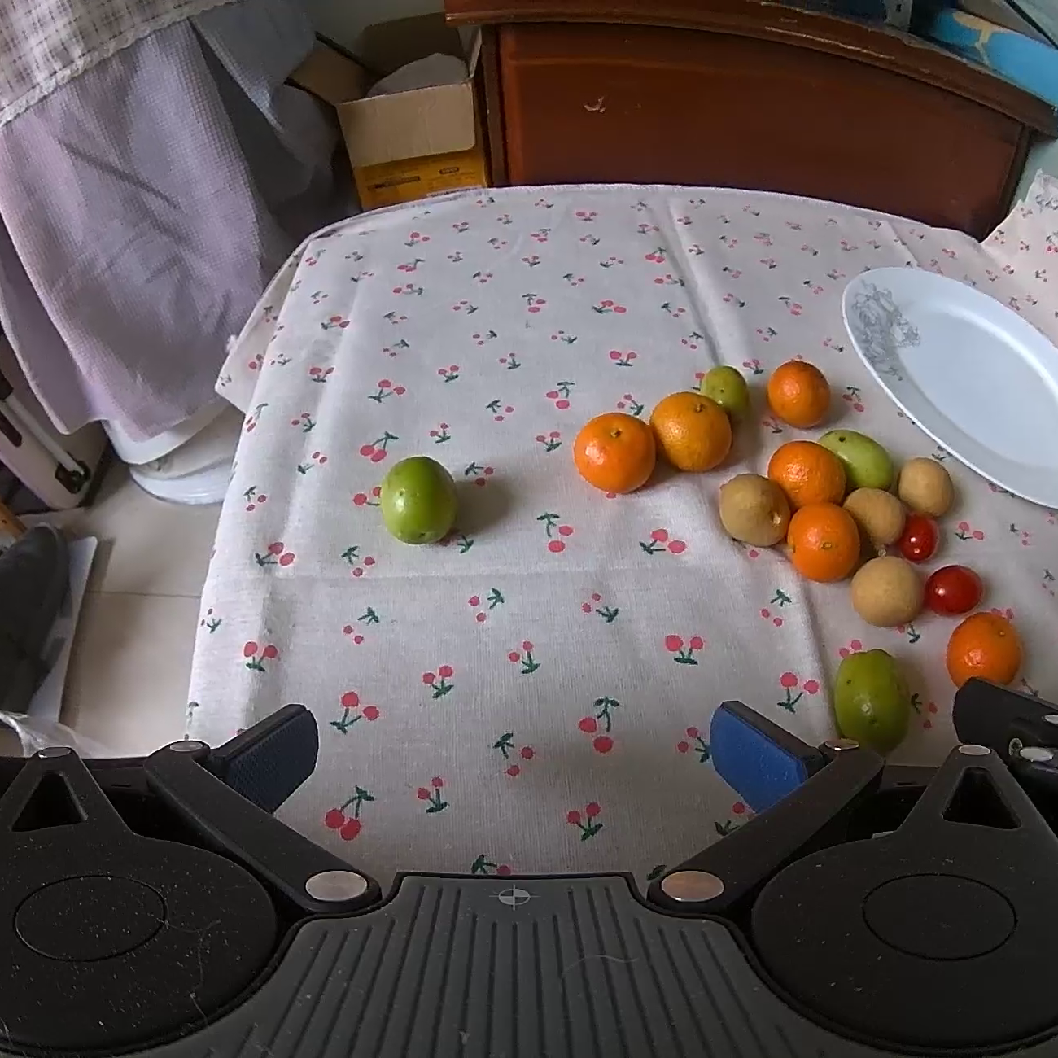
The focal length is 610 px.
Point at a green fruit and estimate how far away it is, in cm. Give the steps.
Position in the image: (417, 494)
Edge pixels: (412, 456), (424, 543)
Apparent size = sqrt((424 - 412)^2 + (543 - 456)^2) = 88 px
Physical size ≈ 3.3 cm
Depth = focal length * physical size / apparent size = 610 * 3.3 / 88 = 22.9 cm
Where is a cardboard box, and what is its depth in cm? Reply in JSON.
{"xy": [413, 145], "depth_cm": 46.3}
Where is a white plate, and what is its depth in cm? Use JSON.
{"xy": [992, 391], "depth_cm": 27.2}
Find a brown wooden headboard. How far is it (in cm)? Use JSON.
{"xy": [725, 93], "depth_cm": 31.6}
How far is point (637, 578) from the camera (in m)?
0.23
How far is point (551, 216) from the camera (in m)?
0.37
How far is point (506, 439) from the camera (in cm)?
26.4
